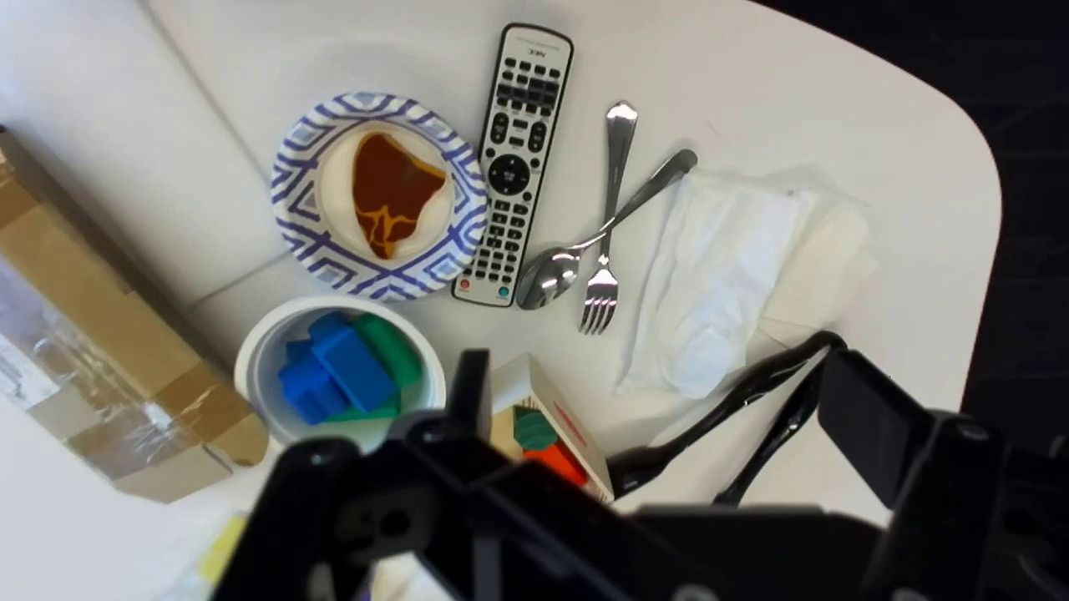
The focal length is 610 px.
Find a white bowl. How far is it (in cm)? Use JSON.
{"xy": [244, 368], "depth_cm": 44.4}
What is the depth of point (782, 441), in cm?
57.5
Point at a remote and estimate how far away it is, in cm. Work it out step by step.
Position in the image: (514, 176)
Edges: (480, 159), (544, 172)
Span in the image = √((544 - 480)² + (172 - 159)²) = 65 px
Real span ≈ 4.7 cm
Depth = focal length × real span / span in the image = 610 × 4.7 / 65 = 44.1 cm
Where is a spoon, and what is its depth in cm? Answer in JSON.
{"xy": [548, 278], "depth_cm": 49.2}
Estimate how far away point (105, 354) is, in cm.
41.4
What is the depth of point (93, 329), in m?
0.41
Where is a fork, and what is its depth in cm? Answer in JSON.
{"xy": [601, 295], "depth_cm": 50.7}
